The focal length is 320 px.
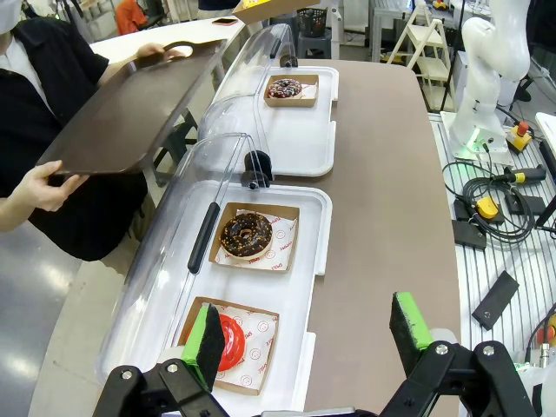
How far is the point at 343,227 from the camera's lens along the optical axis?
58.2cm

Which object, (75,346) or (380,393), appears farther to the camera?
(75,346)

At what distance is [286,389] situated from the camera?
41.2 cm

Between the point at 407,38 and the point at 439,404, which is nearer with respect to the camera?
the point at 439,404

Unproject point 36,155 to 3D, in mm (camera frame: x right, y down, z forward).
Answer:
(-458, -109, 467)

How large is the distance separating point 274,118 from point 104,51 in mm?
1292

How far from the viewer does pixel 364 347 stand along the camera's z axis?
0.449m

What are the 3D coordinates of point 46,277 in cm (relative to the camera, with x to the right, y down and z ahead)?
(-146.7, 41.2, 159.5)

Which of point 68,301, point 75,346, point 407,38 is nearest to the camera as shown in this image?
point 75,346

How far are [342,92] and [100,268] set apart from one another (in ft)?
5.091

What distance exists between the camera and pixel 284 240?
1.842 ft

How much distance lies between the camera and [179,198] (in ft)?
2.009

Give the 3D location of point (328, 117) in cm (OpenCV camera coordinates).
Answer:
(12.9, -23.9, 76.2)

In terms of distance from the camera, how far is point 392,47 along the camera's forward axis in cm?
244.4

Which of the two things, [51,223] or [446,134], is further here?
[446,134]

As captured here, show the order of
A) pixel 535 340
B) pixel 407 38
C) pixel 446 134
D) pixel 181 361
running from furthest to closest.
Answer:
pixel 407 38 > pixel 446 134 > pixel 535 340 > pixel 181 361

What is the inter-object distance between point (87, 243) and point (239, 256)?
42.3cm

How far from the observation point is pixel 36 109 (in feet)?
1.500

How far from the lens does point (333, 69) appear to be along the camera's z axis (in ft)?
2.854

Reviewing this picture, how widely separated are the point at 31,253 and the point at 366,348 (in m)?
2.265

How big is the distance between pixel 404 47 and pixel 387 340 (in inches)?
95.68

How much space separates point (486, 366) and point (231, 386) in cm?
41.5

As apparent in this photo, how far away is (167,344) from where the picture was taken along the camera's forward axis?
46.5 centimetres
